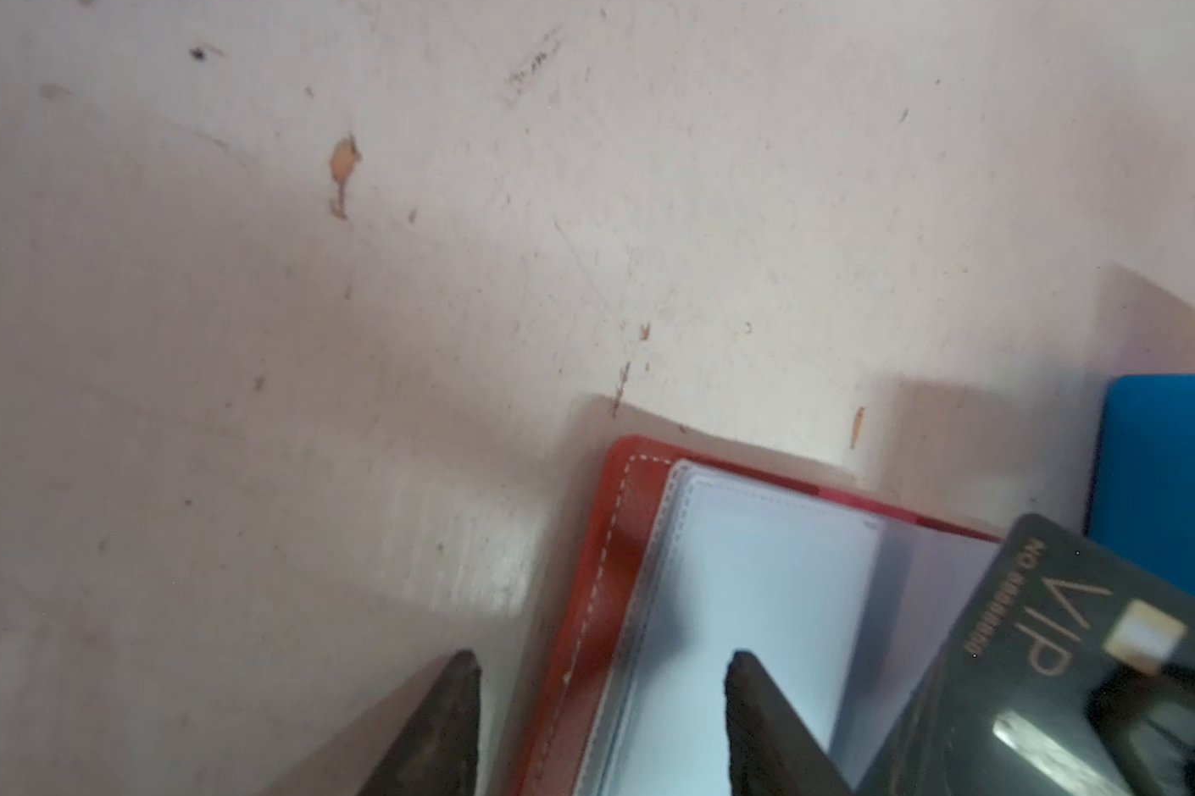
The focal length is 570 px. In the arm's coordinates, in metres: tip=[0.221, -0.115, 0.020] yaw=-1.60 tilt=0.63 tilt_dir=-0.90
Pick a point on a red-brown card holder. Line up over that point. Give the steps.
Red-brown card holder: pixel (608, 570)
Where the gripper would land: (574, 665)
Error right in the picture ≈ 0.007 m
Error up in the picture ≈ 0.016 m
Picture right, in the arm's axes = (cos(yaw), sin(yaw)) = (cos(-1.60), sin(-1.60)) = (-0.029, -1.000)
Picture up, in the arm's axes = (-sin(yaw), cos(yaw)) = (1.000, -0.029)
Move = error right × picture right + error up × picture up = 0.007 × (-0.029, -1.000) + 0.016 × (1.000, -0.029) = (0.016, -0.007) m
New position = tip + move = (0.221, -0.115) + (0.016, -0.007) = (0.237, -0.122) m
Length of the move = √(0.016² + (-0.007)²) = 0.017 m
Lined up before moving (within 0.02 m)? 0.017 < 0.02, so yes
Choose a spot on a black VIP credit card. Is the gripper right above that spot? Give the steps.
Black VIP credit card: pixel (1019, 659)
Where the gripper would land: (574, 665)
Error right in the picture ≈ 0.081 m
Error up in the picture ≈ -0.005 m
Picture right, in the arm's axes = (cos(yaw), sin(yaw)) = (cos(-1.60), sin(-1.60)) = (-0.029, -1.000)
Picture up, in the arm's axes = (-sin(yaw), cos(yaw)) = (1.000, -0.029)
Move = error right × picture right + error up × picture up = 0.081 × (-0.029, -1.000) + (-0.005) × (1.000, -0.029) = (-0.007, -0.081) m
New position = tip + move = (0.221, -0.115) + (-0.007, -0.081) = (0.214, -0.196) m
Length of the move = √((-0.007)² + (-0.081)²) = 0.081 m
Lined up (within 0.02 m)? 0.081 ≥ 0.02, so no
